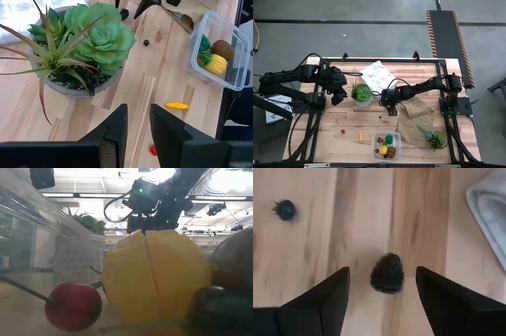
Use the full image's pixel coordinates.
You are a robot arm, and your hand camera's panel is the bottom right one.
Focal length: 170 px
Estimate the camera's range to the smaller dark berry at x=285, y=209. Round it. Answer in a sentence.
I'd say 12 centimeters.
